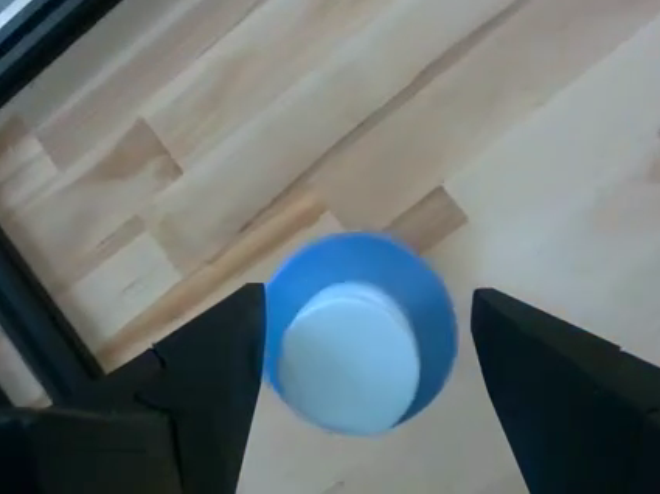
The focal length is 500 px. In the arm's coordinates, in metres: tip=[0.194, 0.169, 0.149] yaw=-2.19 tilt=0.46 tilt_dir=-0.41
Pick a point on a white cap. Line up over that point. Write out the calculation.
White cap: pixel (357, 342)
Spot straight below the gripper: (370, 306)
Gap right in the image ≈ -0.002 m
Gap up in the image ≈ -0.005 m
Image right, in the arm's axes = (cos(yaw), sin(yaw)) = (cos(-2.19), sin(-2.19)) = (-0.580, -0.814)
Image up, in the arm's axes = (-sin(yaw), cos(yaw)) = (0.814, -0.580)
Move = gap right × image right + gap up × image up = -0.002 × (-0.580, -0.814) + (-0.005) × (0.814, -0.580) = (-0.003, 0.005) m
New position = tip + move = (0.194, 0.169) + (-0.003, 0.005) = (0.191, 0.174) m
Length of the move = √((-0.003)² + 0.005²) = 0.006 m
Lined up before the move (within 0.02 m)? 0.006 < 0.02, so yes
